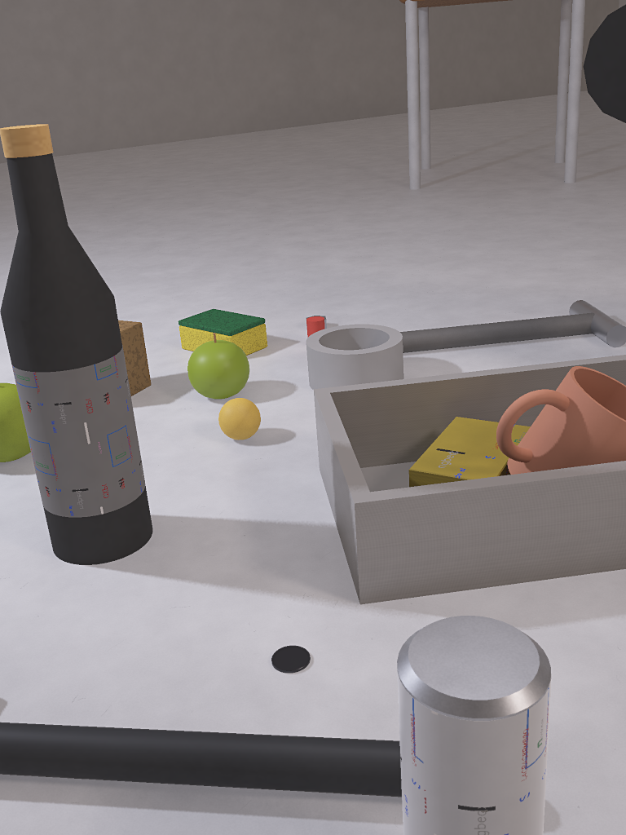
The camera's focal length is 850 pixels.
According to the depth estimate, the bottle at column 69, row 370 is 56cm from the camera.
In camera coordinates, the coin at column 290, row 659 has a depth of 50cm.
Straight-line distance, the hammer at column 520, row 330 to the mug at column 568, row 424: 45cm.
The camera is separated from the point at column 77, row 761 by 42cm.
